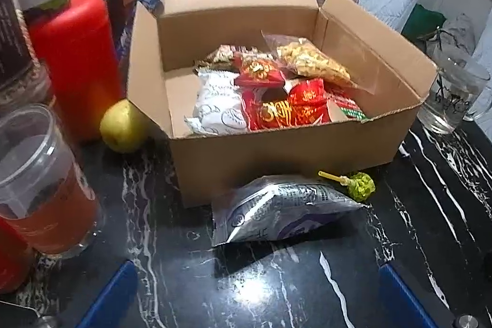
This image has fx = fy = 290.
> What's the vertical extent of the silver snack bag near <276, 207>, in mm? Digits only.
50
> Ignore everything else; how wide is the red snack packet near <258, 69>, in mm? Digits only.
42
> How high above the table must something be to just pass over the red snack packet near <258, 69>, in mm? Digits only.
69
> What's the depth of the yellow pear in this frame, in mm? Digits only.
256
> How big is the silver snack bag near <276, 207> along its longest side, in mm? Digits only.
114
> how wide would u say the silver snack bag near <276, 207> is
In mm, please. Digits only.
50
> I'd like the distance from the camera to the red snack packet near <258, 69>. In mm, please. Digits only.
287
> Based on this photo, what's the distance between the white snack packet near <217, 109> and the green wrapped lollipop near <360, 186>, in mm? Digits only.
158
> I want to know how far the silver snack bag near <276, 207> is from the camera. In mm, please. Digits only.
212
